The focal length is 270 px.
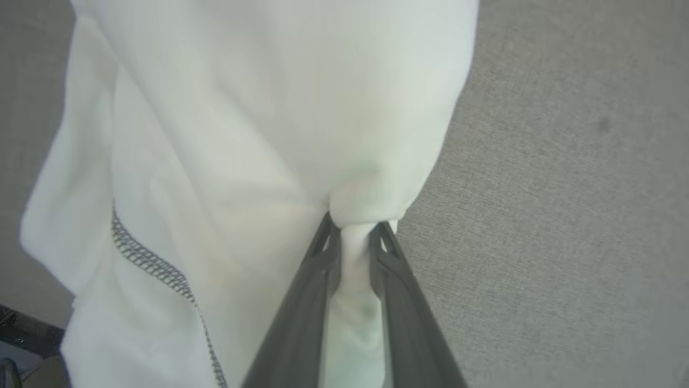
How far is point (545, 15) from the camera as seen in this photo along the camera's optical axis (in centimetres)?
14.9

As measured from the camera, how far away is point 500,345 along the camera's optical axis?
0.16 meters

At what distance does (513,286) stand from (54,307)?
0.912 ft

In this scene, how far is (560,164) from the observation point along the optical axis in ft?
0.51

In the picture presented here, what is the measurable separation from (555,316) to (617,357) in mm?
59

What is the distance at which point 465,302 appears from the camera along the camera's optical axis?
158 millimetres

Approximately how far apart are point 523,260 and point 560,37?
0.13m

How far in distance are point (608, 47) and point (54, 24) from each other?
31.5cm

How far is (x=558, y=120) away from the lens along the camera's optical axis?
6.04 inches

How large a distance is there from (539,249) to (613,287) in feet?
0.20

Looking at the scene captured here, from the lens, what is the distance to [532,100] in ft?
0.49

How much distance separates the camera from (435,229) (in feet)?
0.50

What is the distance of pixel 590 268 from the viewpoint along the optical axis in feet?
0.53

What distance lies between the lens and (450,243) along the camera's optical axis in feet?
0.50

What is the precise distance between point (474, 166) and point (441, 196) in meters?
0.03

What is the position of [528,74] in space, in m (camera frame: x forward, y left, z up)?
(0.150, -0.105, 0.068)

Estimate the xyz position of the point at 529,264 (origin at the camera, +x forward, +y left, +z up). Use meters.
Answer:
(0.159, -0.111, -0.043)

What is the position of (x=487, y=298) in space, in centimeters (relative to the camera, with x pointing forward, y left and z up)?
(15.8, -8.5, -6.4)
